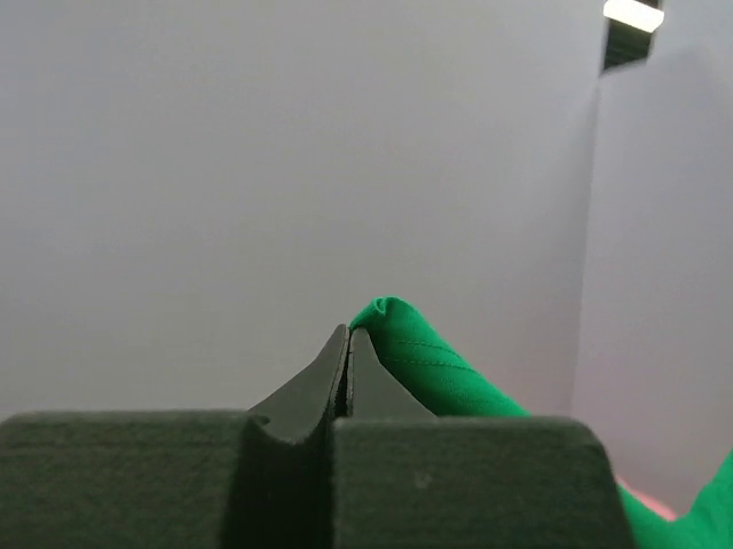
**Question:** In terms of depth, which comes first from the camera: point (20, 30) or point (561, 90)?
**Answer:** Point (20, 30).

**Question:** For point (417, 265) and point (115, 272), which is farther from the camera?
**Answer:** Point (417, 265).

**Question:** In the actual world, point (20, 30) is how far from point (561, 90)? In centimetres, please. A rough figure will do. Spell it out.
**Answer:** Ninety-one centimetres.

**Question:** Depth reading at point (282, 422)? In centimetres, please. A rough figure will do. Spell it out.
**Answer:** Seven centimetres.

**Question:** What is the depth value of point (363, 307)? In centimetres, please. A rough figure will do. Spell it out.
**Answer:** Seventy-eight centimetres.

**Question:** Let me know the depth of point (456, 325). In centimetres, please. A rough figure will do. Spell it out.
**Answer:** Eighty-eight centimetres.

